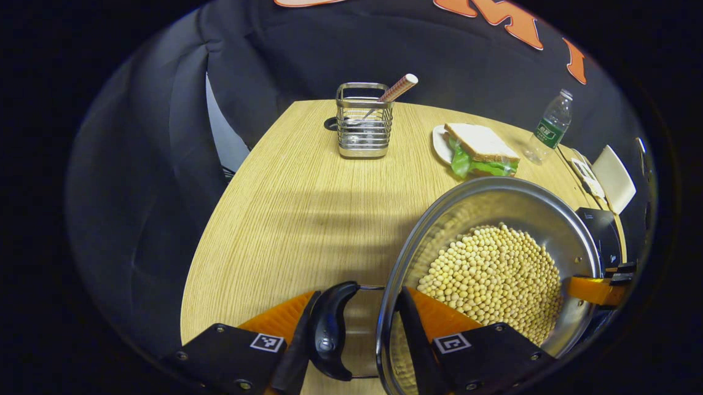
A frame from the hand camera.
Of the pair the steel pot at (491, 191) and the point at (516, 149), the one farther out is the point at (516, 149).
The range from the camera to the point at (435, 266) is 163 mm.
Looking through the camera, the point at (251, 276) is about 162 mm away.
